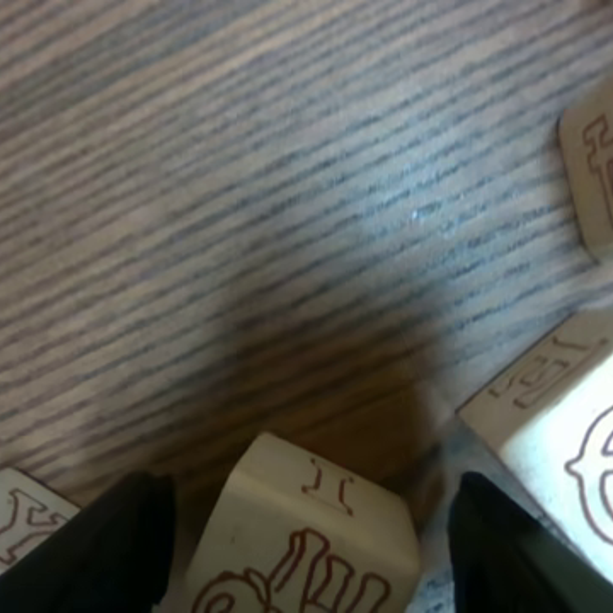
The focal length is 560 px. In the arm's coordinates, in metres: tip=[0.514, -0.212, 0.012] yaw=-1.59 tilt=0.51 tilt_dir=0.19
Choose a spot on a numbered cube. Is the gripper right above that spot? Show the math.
Numbered cube: pixel (309, 547)
Where the gripper would land: (287, 503)
Offset right in the image ≈ 0.005 m
Offset up in the image ≈ -0.001 m
Image right, in the arm's axes = (cos(yaw), sin(yaw)) = (cos(-1.59), sin(-1.59)) = (-0.019, -1.000)
Image up, in the arm's axes = (-sin(yaw), cos(yaw)) = (1.000, -0.019)
Move = offset right × image right + offset up × image up = 0.005 × (-0.019, -1.000) + (-0.001) × (1.000, -0.019) = (-0.001, -0.005) m
New position = tip + move = (0.514, -0.212) + (-0.001, -0.005) = (0.513, -0.217) m
Length of the move = √((-0.001)² + (-0.005)²) = 0.005 m
Lined up (within 0.02 m)? 0.005 < 0.02, so yes
